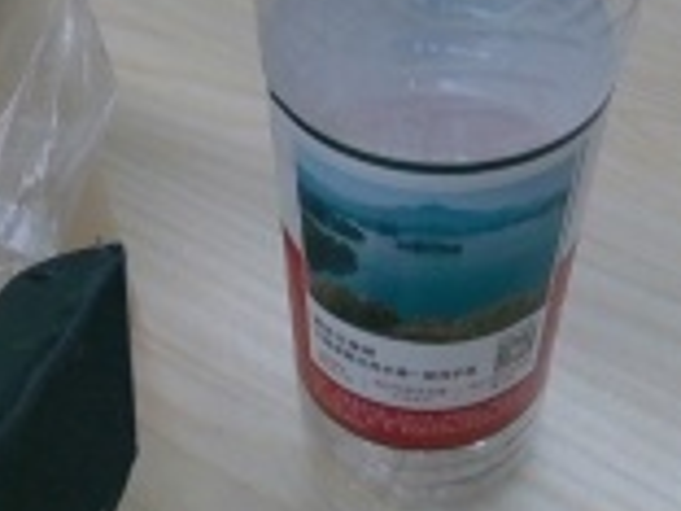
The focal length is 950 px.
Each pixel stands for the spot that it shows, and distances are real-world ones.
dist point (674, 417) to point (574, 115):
13.8 centimetres.
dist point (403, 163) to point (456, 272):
2.7 centimetres.
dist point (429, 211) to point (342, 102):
2.3 centimetres.
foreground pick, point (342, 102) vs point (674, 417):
Point (342, 102).
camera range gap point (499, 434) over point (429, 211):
6.5 centimetres.
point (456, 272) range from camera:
16.4 centimetres.
